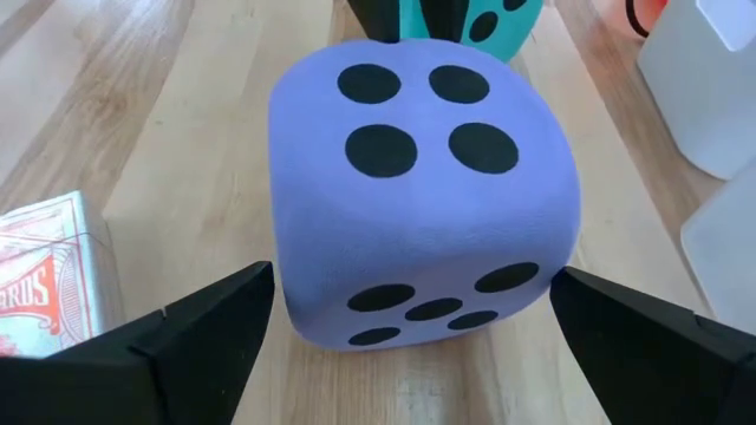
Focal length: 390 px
**Question:** To list the orange-backed card pack after the purple die at 423,175 when naming things across the image from one edge to the other, which edge, left or right, do you begin at?
**Answer:** Right.

**Question:** If the arm slides the purple die at 423,175 to the left in the image, does that move it toward or away from the orange-backed card pack?
**Answer:** Toward.

